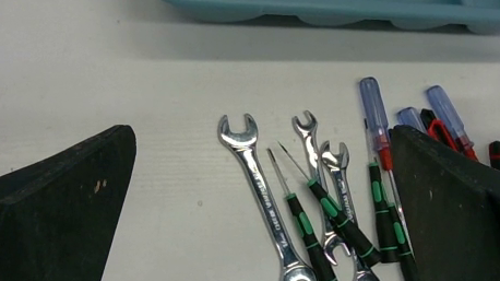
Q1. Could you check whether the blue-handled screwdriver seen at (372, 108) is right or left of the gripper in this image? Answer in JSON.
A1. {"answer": "right"}

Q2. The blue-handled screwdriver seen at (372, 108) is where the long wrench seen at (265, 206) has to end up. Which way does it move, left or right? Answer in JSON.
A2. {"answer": "right"}

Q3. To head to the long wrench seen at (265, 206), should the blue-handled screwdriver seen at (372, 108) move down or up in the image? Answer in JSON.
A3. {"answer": "down"}

